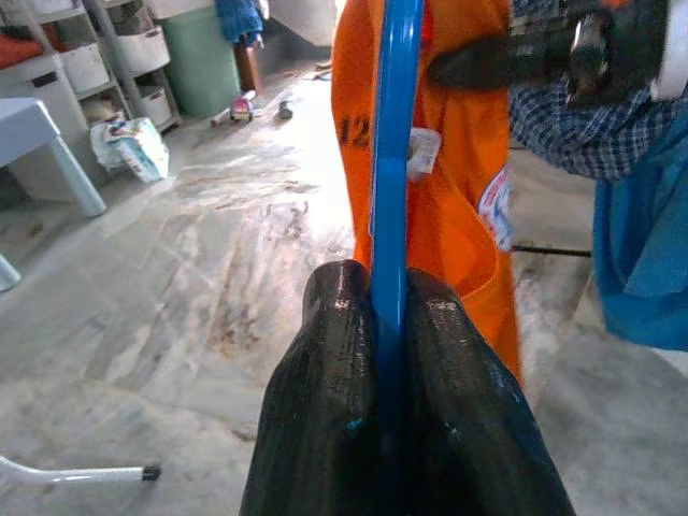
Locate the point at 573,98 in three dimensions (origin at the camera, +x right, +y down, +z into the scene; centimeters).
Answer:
(14.3, -9.9, 27.9)

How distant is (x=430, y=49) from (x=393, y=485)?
25.2 cm

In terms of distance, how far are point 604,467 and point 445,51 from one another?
0.85 m

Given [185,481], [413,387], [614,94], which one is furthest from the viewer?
[185,481]

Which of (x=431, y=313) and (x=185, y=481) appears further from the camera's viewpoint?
(x=185, y=481)

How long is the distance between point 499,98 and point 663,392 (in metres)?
0.92

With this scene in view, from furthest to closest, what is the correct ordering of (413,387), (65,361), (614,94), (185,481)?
(65,361) → (185,481) → (614,94) → (413,387)

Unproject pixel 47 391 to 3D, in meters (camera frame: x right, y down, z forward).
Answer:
(-0.709, 0.325, 1.023)

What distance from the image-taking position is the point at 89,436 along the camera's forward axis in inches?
36.36

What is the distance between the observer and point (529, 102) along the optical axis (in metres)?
0.69

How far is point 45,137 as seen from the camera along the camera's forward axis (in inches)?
18.94

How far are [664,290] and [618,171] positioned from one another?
10.73 inches

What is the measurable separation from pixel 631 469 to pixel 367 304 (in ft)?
3.16

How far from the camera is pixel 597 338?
1022 mm

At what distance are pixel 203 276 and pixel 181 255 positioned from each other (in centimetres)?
15.1

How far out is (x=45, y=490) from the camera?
84.7 cm

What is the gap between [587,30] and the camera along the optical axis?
249mm

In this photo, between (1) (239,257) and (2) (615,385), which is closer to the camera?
(2) (615,385)

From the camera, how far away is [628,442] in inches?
32.73

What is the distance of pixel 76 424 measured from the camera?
0.95 m

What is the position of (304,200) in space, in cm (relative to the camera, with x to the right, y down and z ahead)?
(-16.0, -19.2, 157.4)

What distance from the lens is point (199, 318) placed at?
1.15 meters

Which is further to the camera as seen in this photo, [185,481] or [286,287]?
[286,287]
